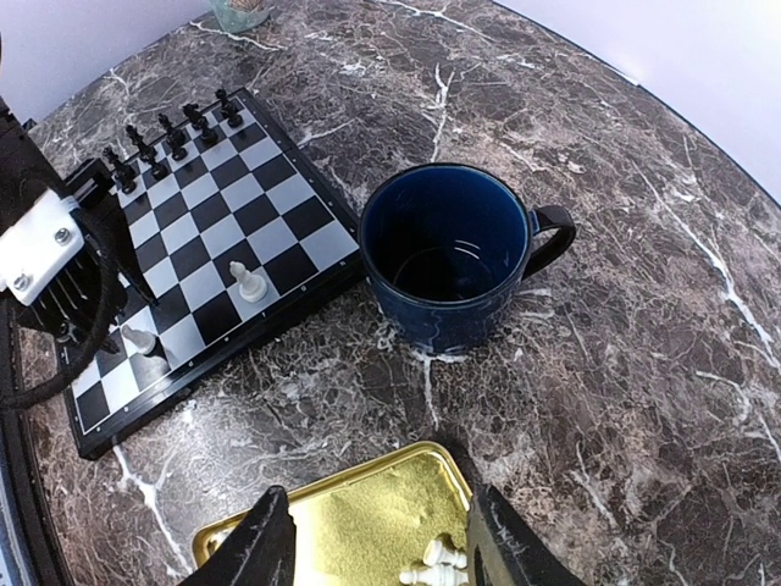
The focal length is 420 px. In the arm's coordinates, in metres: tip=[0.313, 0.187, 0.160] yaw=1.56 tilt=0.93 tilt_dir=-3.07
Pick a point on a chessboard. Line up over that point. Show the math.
Chessboard: pixel (245, 200)
Spot straight below the gripper: (408, 499)
Offset right in the picture ≈ -0.125 m
Offset up in the picture ≈ 0.221 m
Picture right, in the arm's axes = (cos(yaw), sin(yaw)) = (cos(1.56), sin(1.56)) = (0.011, 1.000)
Picture up, in the arm's axes = (-sin(yaw), cos(yaw)) = (-1.000, 0.011)
Move = offset right × picture right + offset up × picture up = -0.125 × (0.011, 1.000) + 0.221 × (-1.000, 0.011) = (-0.222, -0.123) m
New position = tip + move = (0.313, 0.187) + (-0.222, -0.123) = (0.091, 0.064) m
Length of the move = √((-0.222)² + (-0.123)²) = 0.254 m
Already lined up (within 0.02 m)? 0.254 ≥ 0.02, so no
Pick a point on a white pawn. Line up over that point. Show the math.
White pawn: pixel (253, 287)
Spot straight below the gripper: (408, 499)
Offset right in the picture ≈ -0.101 m
Offset up in the picture ≈ 0.135 m
Picture right, in the arm's axes = (cos(yaw), sin(yaw)) = (cos(1.56), sin(1.56)) = (0.011, 1.000)
Picture up, in the arm's axes = (-sin(yaw), cos(yaw)) = (-1.000, 0.011)
Move = offset right × picture right + offset up × picture up = -0.101 × (0.011, 1.000) + 0.135 × (-1.000, 0.011) = (-0.136, -0.100) m
New position = tip + move = (0.313, 0.187) + (-0.136, -0.100) = (0.177, 0.087) m
Length of the move = √((-0.136)² + (-0.100)²) = 0.169 m
Already lined up (within 0.02 m)? 0.169 ≥ 0.02, so no
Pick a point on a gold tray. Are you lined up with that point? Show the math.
Gold tray: pixel (367, 519)
Spot straight below the gripper: (408, 499)
Offset right in the picture ≈ -0.025 m
Offset up in the picture ≈ -0.012 m
Picture right, in the arm's axes = (cos(yaw), sin(yaw)) = (cos(1.56), sin(1.56)) = (0.011, 1.000)
Picture up, in the arm's axes = (-sin(yaw), cos(yaw)) = (-1.000, 0.011)
Move = offset right × picture right + offset up × picture up = -0.025 × (0.011, 1.000) + (-0.012) × (-1.000, 0.011) = (0.012, -0.025) m
New position = tip + move = (0.313, 0.187) + (0.012, -0.025) = (0.325, 0.162) m
Length of the move = √(0.012² + (-0.025)²) = 0.028 m
Lined up (within 0.02 m)? 0.028 ≥ 0.02, so no
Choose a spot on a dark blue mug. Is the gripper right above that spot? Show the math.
Dark blue mug: pixel (446, 231)
Spot straight below the gripper: (408, 499)
Offset right in the picture ≈ 0.030 m
Offset up in the picture ≈ 0.163 m
Picture right, in the arm's axes = (cos(yaw), sin(yaw)) = (cos(1.56), sin(1.56)) = (0.011, 1.000)
Picture up, in the arm's axes = (-sin(yaw), cos(yaw)) = (-1.000, 0.011)
Move = offset right × picture right + offset up × picture up = 0.030 × (0.011, 1.000) + 0.163 × (-1.000, 0.011) = (-0.163, 0.032) m
New position = tip + move = (0.313, 0.187) + (-0.163, 0.032) = (0.150, 0.219) m
Length of the move = √((-0.163)² + 0.032²) = 0.166 m
Lined up (within 0.02 m)? 0.166 ≥ 0.02, so no
